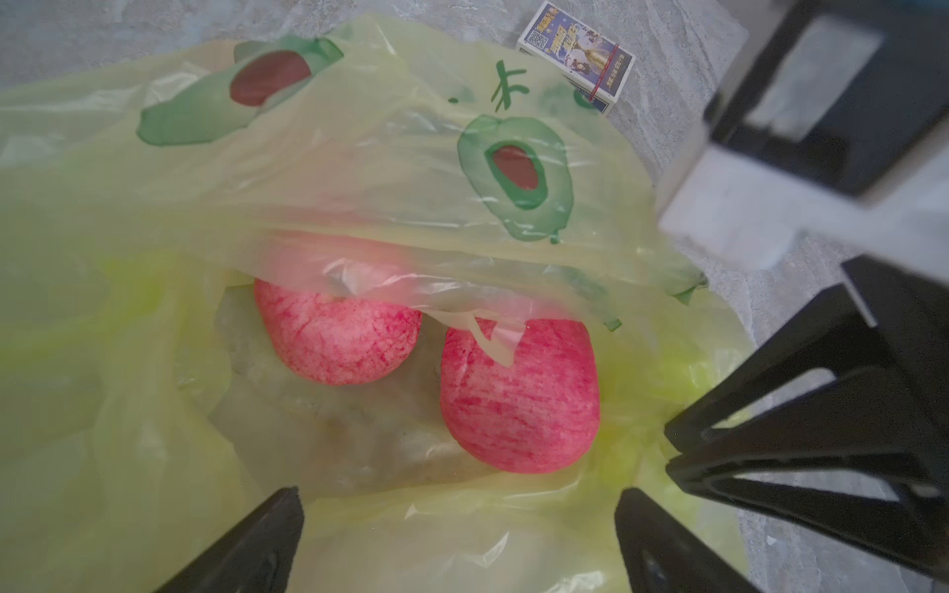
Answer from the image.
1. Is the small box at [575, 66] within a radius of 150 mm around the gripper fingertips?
No
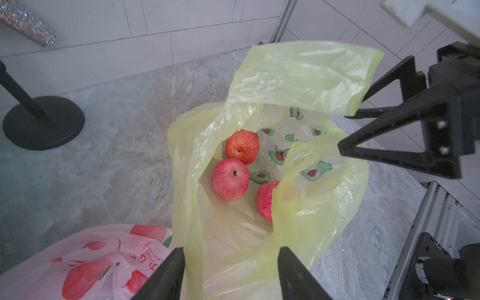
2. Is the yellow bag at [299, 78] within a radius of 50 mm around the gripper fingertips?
No
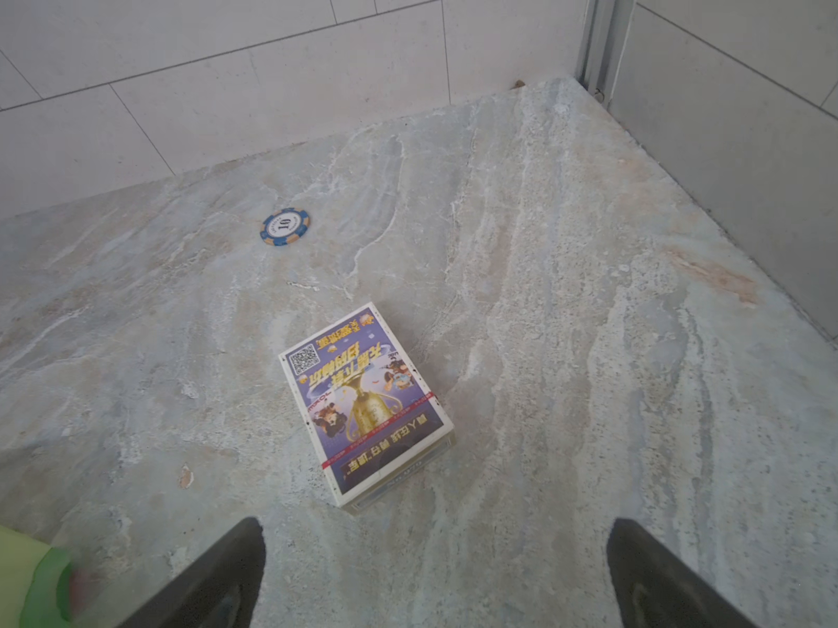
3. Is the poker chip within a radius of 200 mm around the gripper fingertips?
No
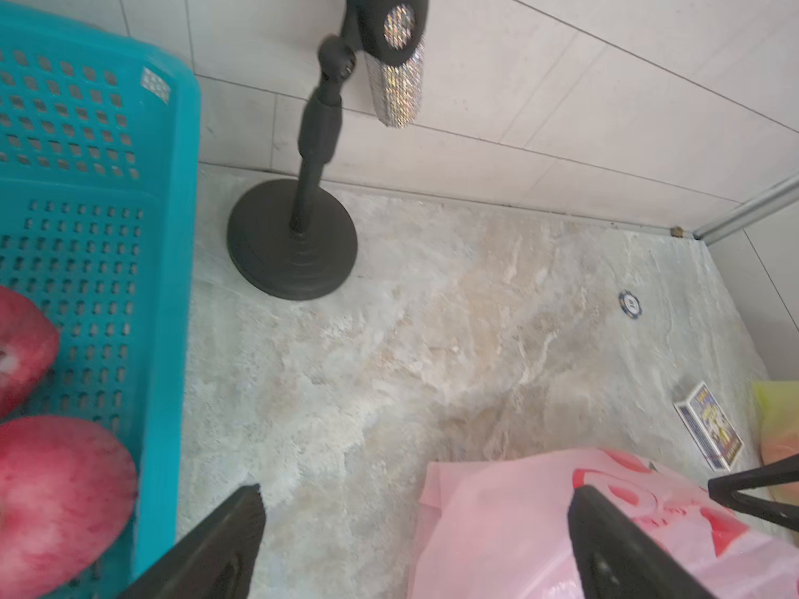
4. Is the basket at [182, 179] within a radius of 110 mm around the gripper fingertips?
No
